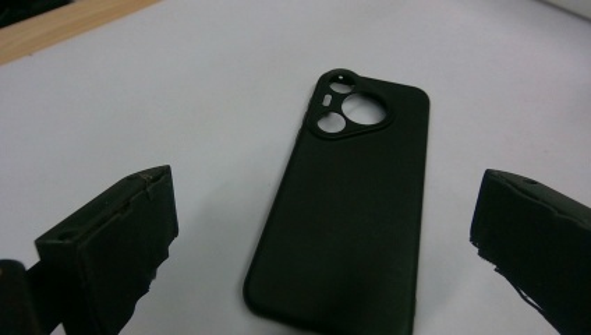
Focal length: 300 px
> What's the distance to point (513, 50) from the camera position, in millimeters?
~246 mm
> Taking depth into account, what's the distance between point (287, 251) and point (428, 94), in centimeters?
~15.5 cm
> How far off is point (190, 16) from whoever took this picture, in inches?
~10.8 in
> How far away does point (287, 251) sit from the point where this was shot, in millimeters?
~148 mm
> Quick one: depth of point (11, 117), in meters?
~0.208 m
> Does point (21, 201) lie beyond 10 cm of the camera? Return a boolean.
true
